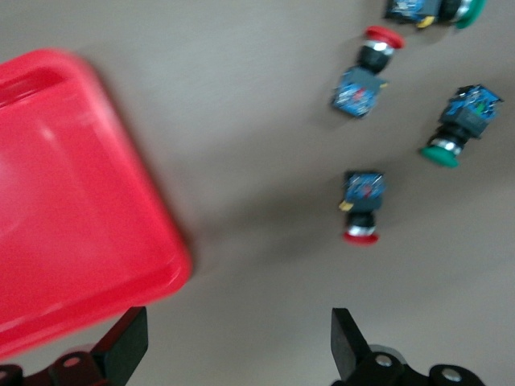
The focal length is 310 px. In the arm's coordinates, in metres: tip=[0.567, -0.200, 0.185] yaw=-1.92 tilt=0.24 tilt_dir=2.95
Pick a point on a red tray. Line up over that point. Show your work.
Red tray: at (92, 247)
Going straight down, the gripper lands at: (243, 198)
Gap right in the picture ≈ -0.172 m
Gap up in the picture ≈ -0.050 m
Picture right, in the arm's axes = (cos(yaw), sin(yaw)) = (cos(-1.92), sin(-1.92)) = (-0.342, -0.940)
Picture up, in the arm's axes = (-sin(yaw), cos(yaw)) = (0.940, -0.342)
Move = gap right × picture right + gap up × picture up = -0.172 × (-0.342, -0.940) + (-0.050) × (0.940, -0.342) = (0.012, 0.179) m
Goal = tip + move = (0.567, -0.200) + (0.012, 0.179) = (0.579, -0.021) m
Distance to move = √(0.012² + 0.179²) = 0.179 m
Lined up already (within 0.02 m)? 0.179 ≥ 0.02, so no
